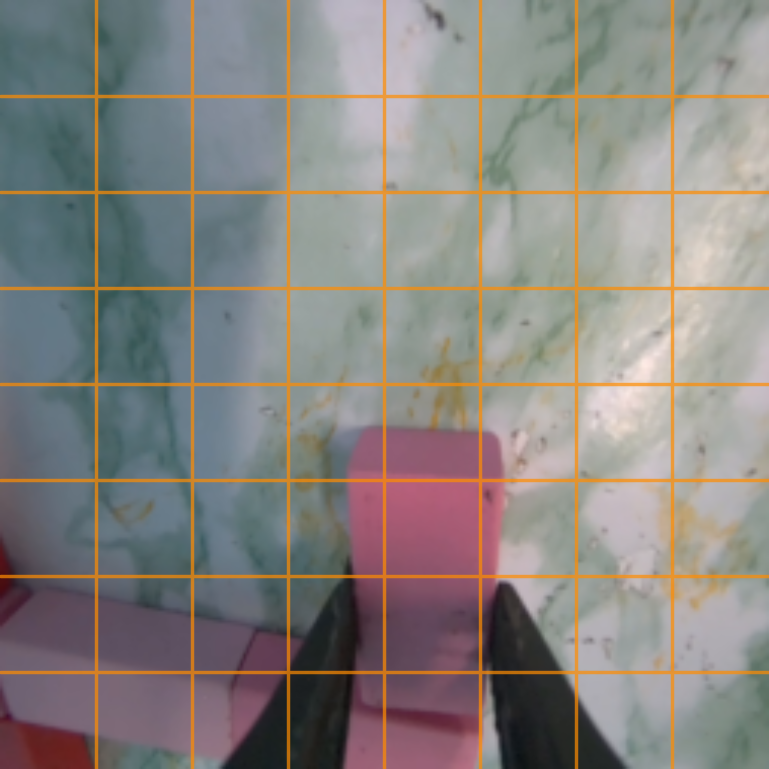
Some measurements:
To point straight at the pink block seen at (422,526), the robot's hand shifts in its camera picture up.
